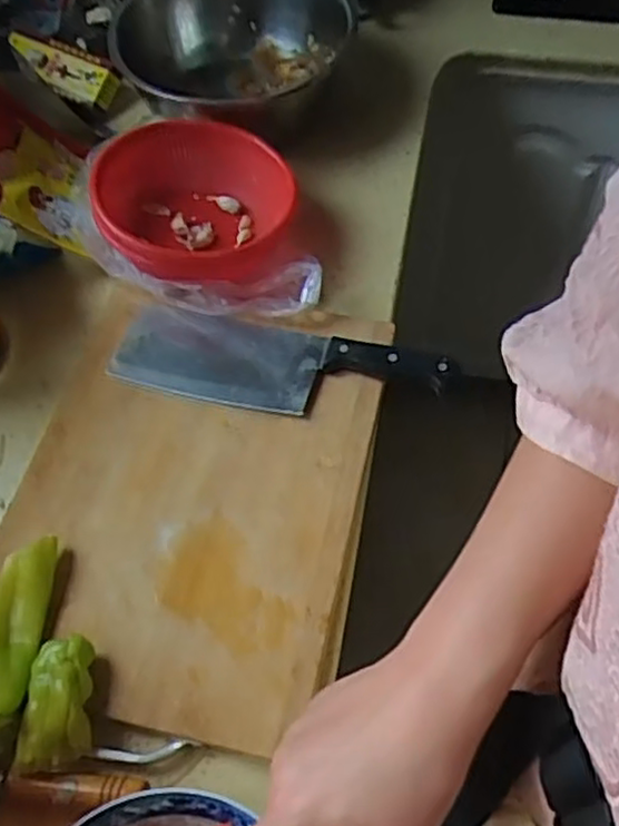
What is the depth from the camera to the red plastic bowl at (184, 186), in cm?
67.0
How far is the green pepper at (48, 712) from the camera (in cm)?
49.5
